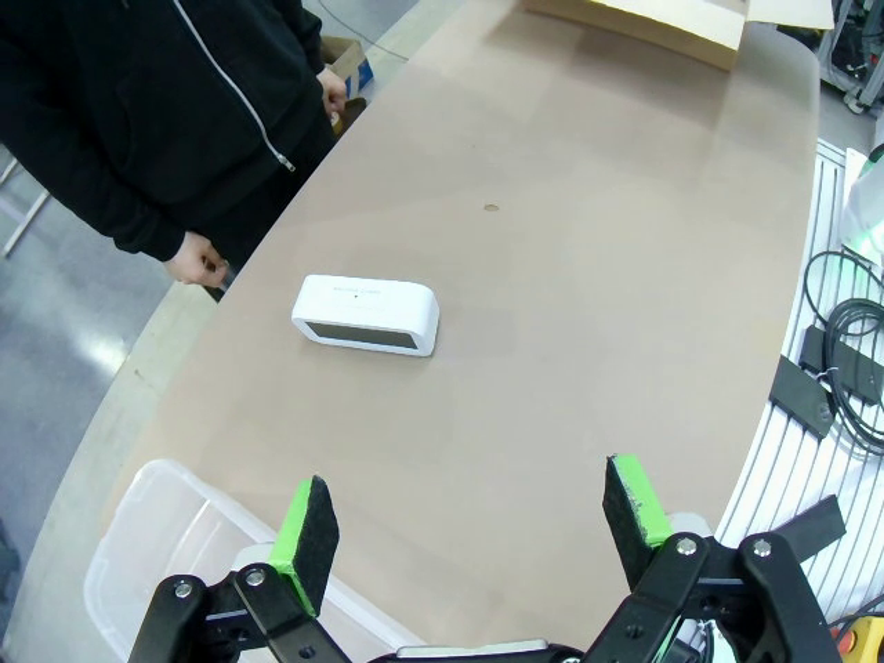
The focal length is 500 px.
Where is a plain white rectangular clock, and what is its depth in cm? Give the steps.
Location: (366, 314)
Edges: (294, 304), (436, 322)
Size in pixels = √((436 − 294)² + (322 − 304)²) = 143 px
Actual size ≈ 13.9 cm
Distance from the camera = focal length × actual size ÷ size in pixels = 500 × 13.9 ÷ 143 = 48.6 cm
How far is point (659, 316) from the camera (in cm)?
47.5
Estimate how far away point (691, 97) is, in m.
0.57
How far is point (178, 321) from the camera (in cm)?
166.4
